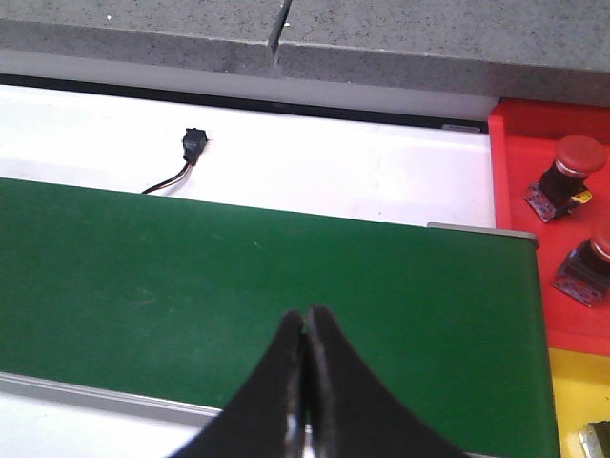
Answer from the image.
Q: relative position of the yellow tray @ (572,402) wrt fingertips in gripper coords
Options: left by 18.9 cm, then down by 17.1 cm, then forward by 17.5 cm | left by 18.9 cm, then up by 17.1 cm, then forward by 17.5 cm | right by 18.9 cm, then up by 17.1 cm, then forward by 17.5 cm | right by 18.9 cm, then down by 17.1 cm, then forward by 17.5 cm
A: right by 18.9 cm, then down by 17.1 cm, then forward by 17.5 cm
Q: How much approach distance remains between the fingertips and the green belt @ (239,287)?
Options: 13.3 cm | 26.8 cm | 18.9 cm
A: 18.9 cm
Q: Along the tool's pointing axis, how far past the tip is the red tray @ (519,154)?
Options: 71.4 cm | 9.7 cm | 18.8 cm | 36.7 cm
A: 36.7 cm
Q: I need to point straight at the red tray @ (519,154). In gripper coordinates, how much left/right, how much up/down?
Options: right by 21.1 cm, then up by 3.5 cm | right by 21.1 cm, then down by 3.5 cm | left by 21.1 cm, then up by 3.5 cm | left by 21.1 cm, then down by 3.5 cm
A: right by 21.1 cm, then down by 3.5 cm
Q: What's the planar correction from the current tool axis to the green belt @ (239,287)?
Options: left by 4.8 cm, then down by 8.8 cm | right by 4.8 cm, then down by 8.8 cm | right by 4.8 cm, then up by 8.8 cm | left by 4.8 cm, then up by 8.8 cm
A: left by 4.8 cm, then down by 8.8 cm
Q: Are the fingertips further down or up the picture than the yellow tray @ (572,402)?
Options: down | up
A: up
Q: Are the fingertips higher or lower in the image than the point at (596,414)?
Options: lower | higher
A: higher
